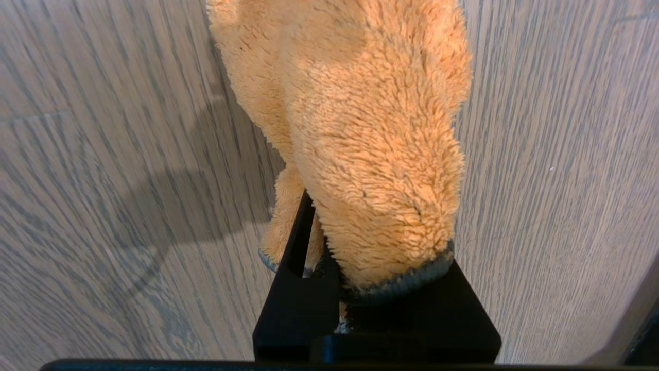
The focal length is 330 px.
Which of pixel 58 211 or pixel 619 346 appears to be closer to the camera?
pixel 58 211

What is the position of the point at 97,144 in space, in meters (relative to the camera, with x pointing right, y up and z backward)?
(-0.110, 0.017, -0.156)

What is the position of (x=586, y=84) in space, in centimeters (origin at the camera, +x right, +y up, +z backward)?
(14.2, 5.3, -18.1)

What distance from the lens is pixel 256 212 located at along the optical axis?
18.7 cm

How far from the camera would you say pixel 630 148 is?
0.692ft

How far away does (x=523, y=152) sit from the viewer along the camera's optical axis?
197 millimetres

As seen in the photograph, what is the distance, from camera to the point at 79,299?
20.2 cm

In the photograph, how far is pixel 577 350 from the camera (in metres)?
0.333

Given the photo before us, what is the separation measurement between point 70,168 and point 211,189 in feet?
0.217

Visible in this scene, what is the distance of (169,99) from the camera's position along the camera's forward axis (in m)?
0.151

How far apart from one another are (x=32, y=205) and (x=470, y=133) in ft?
0.768

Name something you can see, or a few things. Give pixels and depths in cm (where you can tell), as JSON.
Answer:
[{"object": "floor", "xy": [556, 155], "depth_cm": 20.3}, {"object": "cloth", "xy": [360, 139]}]

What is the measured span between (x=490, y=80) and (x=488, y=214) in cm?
9.0

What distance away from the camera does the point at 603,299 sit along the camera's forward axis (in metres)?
0.292

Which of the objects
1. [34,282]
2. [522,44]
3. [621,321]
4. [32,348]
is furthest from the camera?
[621,321]

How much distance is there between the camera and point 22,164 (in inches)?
6.15

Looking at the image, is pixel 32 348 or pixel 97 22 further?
pixel 32 348

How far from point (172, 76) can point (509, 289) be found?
27.7 cm
